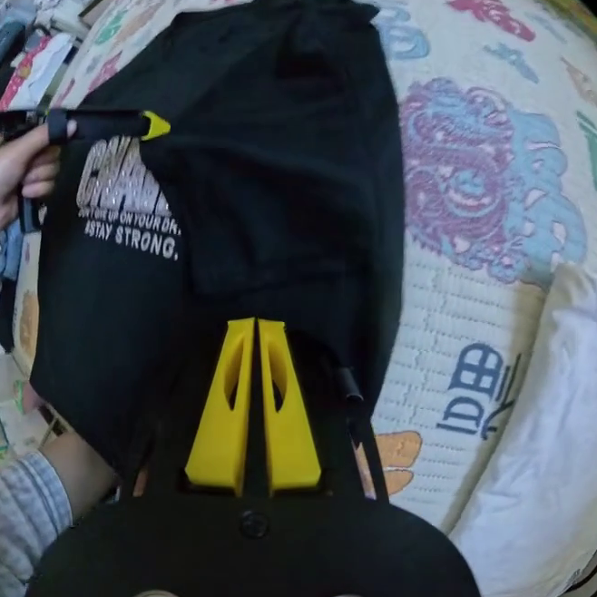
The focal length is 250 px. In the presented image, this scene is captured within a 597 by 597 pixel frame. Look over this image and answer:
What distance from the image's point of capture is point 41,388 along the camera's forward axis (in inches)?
10.22

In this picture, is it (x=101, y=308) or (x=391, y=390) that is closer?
(x=391, y=390)

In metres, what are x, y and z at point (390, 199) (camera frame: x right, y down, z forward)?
(0.054, -0.057, 0.139)

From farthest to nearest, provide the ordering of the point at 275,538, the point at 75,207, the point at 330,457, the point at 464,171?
the point at 75,207 > the point at 464,171 > the point at 330,457 > the point at 275,538

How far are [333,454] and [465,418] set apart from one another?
12.2 centimetres

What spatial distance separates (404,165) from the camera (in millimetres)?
141

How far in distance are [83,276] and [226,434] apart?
283 mm

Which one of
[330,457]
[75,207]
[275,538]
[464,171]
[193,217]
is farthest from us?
[75,207]

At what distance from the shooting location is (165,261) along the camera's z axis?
0.188 metres

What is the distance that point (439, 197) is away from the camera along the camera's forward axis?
0.137 m

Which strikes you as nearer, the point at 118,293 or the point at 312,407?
the point at 312,407

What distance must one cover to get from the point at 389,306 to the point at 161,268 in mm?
172

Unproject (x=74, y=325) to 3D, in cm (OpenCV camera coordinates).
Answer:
(-26.6, 2.5, 22.9)

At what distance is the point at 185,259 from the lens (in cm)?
18.1

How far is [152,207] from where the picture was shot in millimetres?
194

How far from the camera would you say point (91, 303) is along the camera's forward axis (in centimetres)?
21.9

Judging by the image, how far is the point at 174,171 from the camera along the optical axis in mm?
178

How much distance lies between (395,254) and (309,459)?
11.6 centimetres

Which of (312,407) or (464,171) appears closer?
(312,407)

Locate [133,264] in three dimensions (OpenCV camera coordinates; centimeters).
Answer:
(-14.6, -3.5, 19.9)

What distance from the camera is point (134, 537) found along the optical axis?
3.0 centimetres

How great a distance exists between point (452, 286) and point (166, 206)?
21.5 cm

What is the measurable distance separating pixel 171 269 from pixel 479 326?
0.710ft
